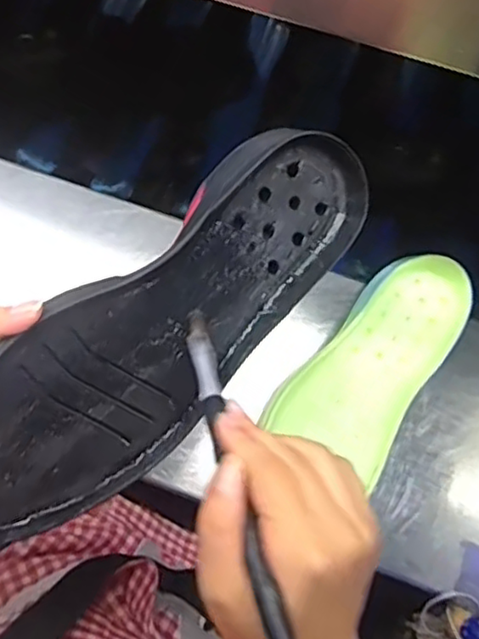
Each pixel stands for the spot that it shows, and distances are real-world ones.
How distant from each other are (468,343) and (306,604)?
415mm

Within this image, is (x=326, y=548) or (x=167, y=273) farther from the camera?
(x=167, y=273)

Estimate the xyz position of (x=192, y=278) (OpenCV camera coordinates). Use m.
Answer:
(-0.029, -0.026, 0.378)

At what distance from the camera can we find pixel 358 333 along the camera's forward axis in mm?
606

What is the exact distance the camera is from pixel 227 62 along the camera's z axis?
672mm

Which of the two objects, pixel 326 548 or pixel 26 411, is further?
pixel 26 411

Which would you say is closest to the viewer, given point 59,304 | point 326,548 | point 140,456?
point 326,548

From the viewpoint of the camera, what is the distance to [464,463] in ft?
2.034

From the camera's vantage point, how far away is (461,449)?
621mm

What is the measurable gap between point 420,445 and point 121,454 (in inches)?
12.96

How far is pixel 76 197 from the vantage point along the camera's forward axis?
0.628 metres

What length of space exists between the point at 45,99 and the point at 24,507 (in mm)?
455

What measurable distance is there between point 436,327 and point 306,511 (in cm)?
36.0

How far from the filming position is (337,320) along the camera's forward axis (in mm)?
635

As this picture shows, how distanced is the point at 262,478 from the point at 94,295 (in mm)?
132

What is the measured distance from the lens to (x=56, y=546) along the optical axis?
50.7cm

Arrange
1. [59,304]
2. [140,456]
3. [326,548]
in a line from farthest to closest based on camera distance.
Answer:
[140,456]
[59,304]
[326,548]

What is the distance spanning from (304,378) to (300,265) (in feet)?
0.669

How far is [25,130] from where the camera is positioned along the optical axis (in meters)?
0.662

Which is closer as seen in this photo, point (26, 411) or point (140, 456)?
point (26, 411)

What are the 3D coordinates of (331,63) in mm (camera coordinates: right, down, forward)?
(116, -330, 786)

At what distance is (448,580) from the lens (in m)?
0.593

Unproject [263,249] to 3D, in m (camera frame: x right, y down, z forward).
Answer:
(0.013, -0.045, 0.395)
